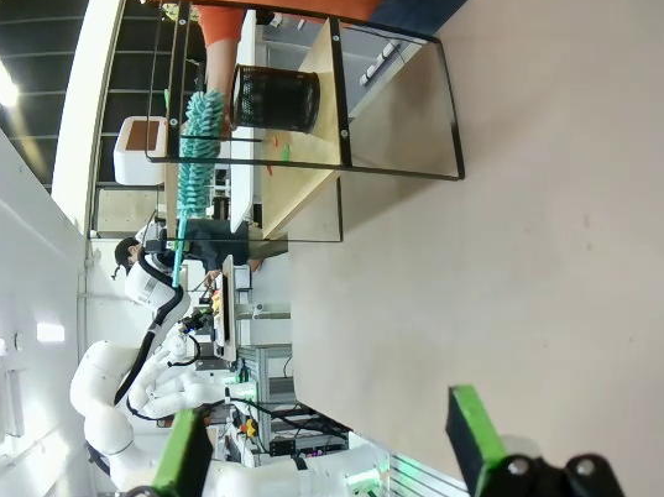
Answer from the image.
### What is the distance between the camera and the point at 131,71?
Roughly 5.37 m

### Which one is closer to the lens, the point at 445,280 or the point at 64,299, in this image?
The point at 445,280

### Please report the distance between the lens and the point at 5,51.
Roughly 4.60 m

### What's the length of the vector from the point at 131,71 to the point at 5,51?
Roughly 1.99 m

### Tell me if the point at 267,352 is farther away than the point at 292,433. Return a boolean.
True

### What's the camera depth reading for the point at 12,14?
Roughly 4.70 m

